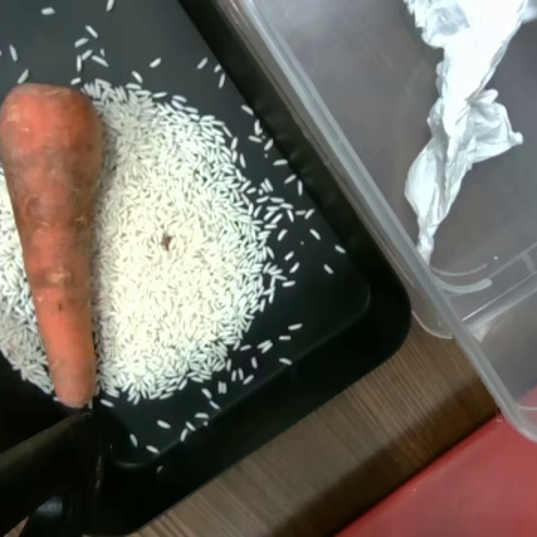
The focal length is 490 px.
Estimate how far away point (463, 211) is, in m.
0.253
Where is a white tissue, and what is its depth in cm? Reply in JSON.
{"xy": [469, 27], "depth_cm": 20.3}
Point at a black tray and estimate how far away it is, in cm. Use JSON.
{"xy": [357, 311], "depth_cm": 25.7}
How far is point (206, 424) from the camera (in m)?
0.257
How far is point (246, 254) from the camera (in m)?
0.241
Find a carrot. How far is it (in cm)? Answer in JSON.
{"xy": [48, 126], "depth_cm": 18.4}
